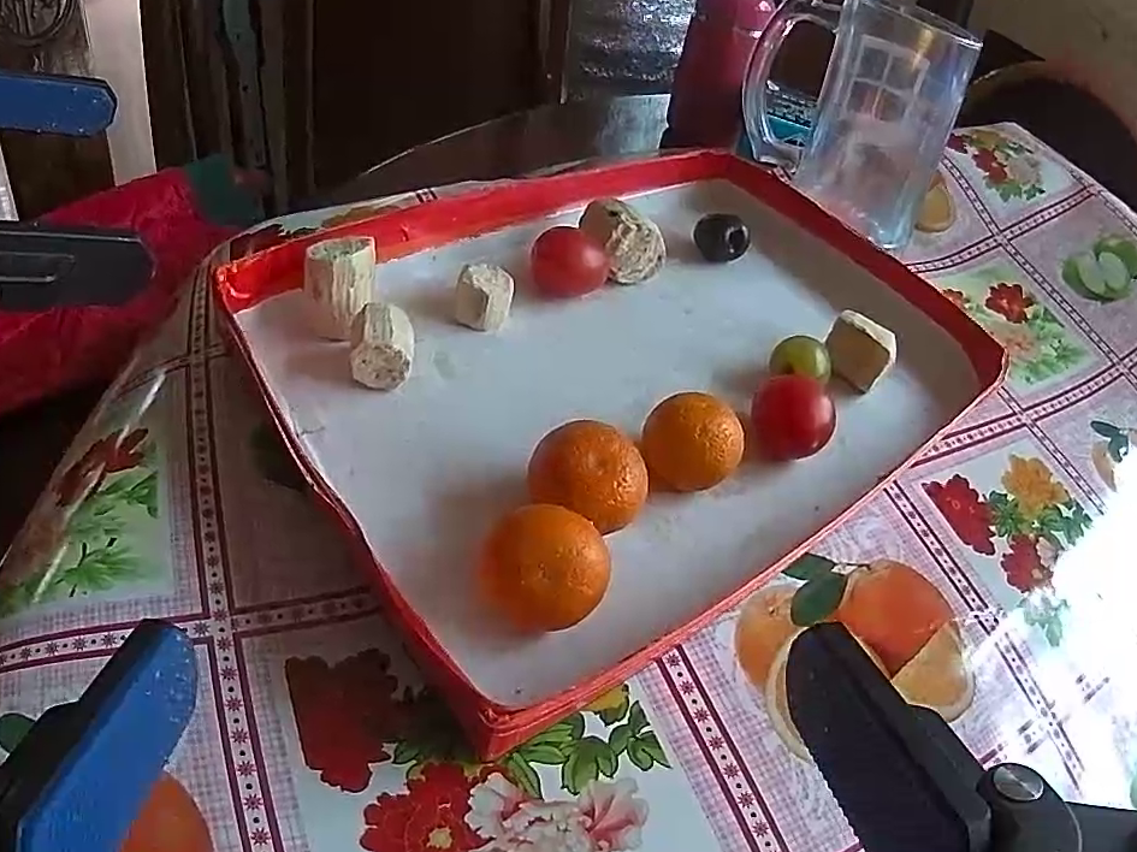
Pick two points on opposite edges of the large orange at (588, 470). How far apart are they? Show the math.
Real span ≈ 3.5 cm
Edge pixels: (537, 447), (645, 497)
Span in pixels = √((645 - 537)² + (497 - 447)²) = 119 px
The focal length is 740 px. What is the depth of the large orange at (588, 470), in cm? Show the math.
Depth = focal length · real span / span in pixels = 740 · 3.5 / 119 = 21.8 cm
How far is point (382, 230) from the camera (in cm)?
30.3
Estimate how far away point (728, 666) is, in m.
0.203
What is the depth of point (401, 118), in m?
1.269
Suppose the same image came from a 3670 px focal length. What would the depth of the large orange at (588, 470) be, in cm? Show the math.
Depth = focal length · real span / span in pixels = 3670 · 3.5 / 119 = 107.9 cm
